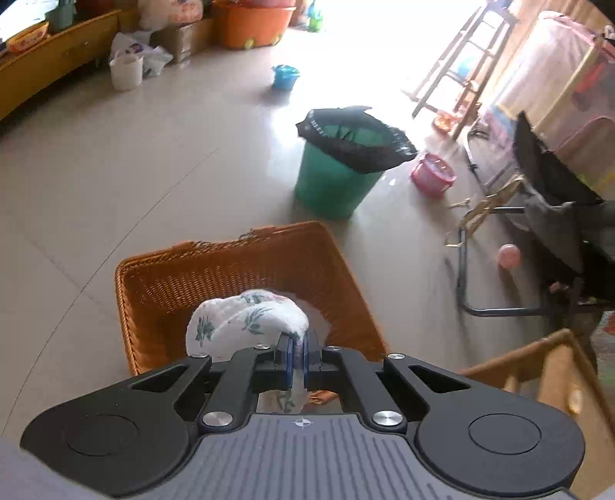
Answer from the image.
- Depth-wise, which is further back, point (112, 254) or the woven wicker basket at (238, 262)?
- Point (112, 254).
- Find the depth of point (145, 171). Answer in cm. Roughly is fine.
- Around 74 centimeters.
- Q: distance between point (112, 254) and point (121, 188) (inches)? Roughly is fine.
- Around 9 inches.
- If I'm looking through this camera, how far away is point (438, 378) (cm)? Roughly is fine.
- Around 8 centimeters.
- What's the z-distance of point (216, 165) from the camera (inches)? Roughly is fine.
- Around 32 inches.
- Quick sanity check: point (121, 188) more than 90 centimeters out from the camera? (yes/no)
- No.
